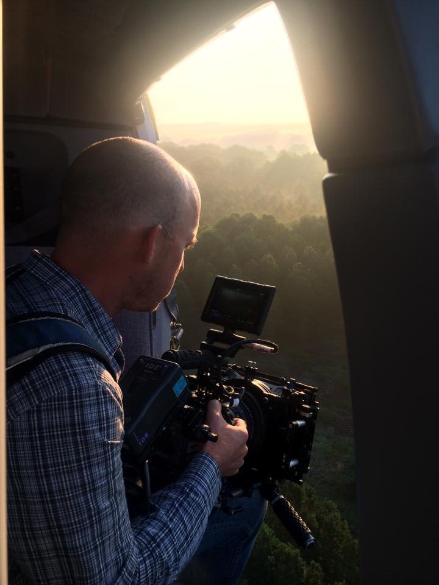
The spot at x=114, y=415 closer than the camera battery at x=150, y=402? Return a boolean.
true
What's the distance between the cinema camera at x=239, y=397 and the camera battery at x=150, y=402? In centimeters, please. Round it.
about 24 centimeters
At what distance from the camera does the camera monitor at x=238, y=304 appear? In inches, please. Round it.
about 53 inches
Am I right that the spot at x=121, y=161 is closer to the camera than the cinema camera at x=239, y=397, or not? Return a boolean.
true
